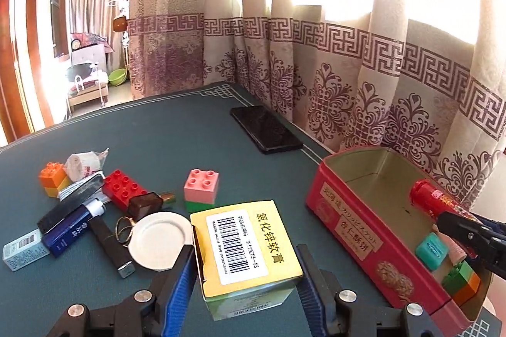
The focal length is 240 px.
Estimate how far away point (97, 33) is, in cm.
317.3
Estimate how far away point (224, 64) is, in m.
0.576
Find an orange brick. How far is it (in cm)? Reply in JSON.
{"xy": [52, 177], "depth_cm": 24.2}
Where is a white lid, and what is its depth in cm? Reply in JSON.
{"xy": [160, 240], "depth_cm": 21.5}
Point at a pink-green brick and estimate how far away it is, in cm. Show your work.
Location: (201, 188)
Edge pixels: (183, 190), (216, 193)
Size in the image = √((216 − 183)² + (193 − 190)²) = 33 px
Real size ≈ 3.6 cm
Depth = focal length × real size ÷ size in the image = 240 × 3.6 ÷ 33 = 26.2 cm
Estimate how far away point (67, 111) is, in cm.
243.8
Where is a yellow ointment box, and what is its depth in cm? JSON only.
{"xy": [244, 254], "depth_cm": 9.9}
